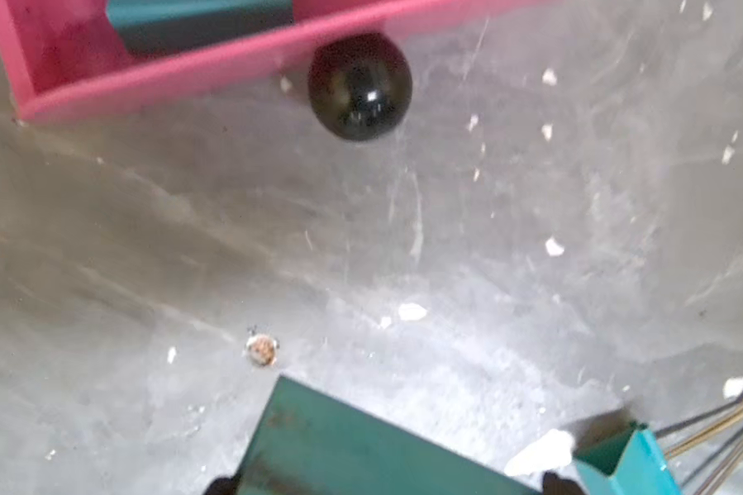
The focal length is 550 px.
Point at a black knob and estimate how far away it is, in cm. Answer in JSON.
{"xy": [359, 86], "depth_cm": 15.2}
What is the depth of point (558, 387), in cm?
19.7
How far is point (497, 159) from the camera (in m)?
0.193
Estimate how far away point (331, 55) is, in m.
0.153
